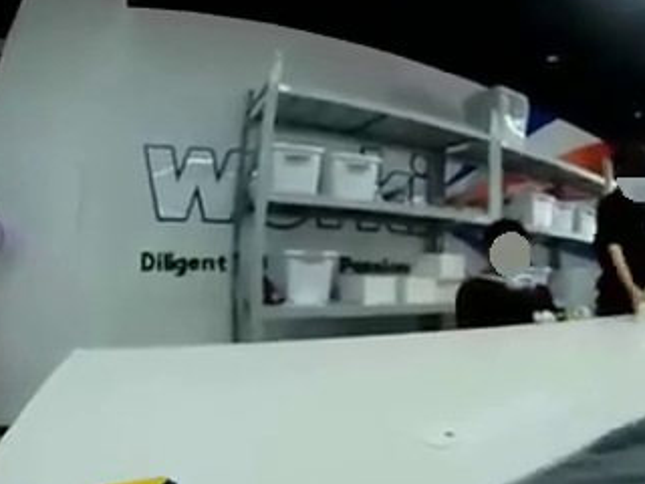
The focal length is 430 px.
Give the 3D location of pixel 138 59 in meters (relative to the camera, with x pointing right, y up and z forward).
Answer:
(-1.228, 1.175, 2.394)

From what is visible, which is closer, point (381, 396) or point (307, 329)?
point (381, 396)

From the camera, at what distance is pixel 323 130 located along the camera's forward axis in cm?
286.6

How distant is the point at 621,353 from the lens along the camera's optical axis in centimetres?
75.0

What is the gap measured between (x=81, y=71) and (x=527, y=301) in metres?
2.801

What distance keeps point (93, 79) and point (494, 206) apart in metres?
2.706

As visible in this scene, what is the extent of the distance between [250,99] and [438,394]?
254.2 centimetres

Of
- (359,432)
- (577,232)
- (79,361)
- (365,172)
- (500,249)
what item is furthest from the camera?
(577,232)

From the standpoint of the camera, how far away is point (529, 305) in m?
1.651

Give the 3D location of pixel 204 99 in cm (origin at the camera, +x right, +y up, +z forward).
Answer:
(-78.8, 91.7, 259.7)

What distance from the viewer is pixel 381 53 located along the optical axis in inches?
123.24

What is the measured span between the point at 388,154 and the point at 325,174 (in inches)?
38.22

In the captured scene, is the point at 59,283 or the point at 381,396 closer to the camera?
the point at 381,396

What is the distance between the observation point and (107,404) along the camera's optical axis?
1.578 feet

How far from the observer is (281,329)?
2648 millimetres

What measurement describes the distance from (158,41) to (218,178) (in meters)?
1.044

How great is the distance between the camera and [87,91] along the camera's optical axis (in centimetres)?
223.4

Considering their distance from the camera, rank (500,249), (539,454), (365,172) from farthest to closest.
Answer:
(365,172) → (500,249) → (539,454)

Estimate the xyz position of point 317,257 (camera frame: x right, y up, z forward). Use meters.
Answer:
(-0.028, -0.081, 2.337)

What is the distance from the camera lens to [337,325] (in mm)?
2810

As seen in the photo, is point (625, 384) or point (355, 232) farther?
point (355, 232)

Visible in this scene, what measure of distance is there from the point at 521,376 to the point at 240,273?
7.025 feet

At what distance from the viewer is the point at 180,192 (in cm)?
252.0
